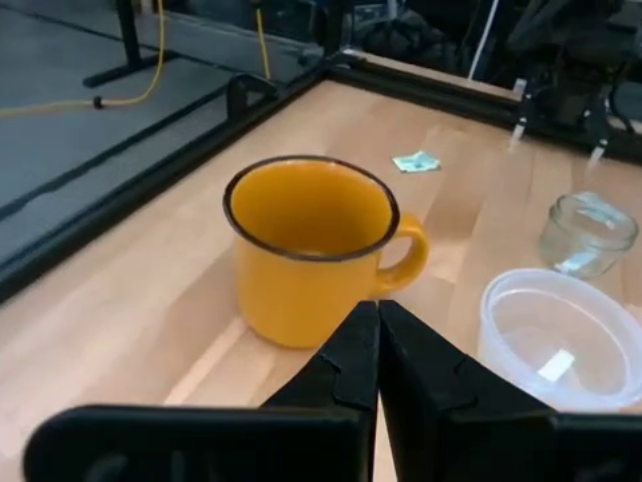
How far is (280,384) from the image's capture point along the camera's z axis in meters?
0.279

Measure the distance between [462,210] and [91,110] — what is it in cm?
238.9

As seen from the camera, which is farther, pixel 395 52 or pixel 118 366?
pixel 395 52

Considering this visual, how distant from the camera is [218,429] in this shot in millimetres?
35

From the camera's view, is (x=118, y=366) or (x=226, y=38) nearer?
(x=118, y=366)

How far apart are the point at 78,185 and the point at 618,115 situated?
6.055 feet

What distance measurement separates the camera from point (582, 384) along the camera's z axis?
11.69 inches

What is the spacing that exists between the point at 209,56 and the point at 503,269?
3058mm

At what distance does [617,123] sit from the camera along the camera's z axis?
2.046ft

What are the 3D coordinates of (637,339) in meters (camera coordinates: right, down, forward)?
(0.203, 0.063, 0.273)

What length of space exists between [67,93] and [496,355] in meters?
2.811

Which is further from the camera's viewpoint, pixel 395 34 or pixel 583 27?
pixel 395 34

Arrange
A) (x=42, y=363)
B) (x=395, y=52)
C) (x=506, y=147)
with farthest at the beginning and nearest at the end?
(x=395, y=52) → (x=506, y=147) → (x=42, y=363)

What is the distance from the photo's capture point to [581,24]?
0.407 m

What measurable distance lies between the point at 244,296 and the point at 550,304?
220 millimetres

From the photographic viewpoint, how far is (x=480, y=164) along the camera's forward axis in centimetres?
54.2

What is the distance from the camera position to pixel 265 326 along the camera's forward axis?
0.957 feet

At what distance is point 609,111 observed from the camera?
59.1 centimetres

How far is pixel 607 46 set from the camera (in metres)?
0.514

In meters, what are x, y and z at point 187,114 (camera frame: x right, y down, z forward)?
(-0.728, -0.690, 2.370)

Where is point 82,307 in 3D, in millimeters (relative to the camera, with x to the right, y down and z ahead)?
(-170, 47, 308)

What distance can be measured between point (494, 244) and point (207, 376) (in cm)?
29.1

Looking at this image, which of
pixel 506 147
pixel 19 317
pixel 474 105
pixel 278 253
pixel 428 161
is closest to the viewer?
pixel 278 253
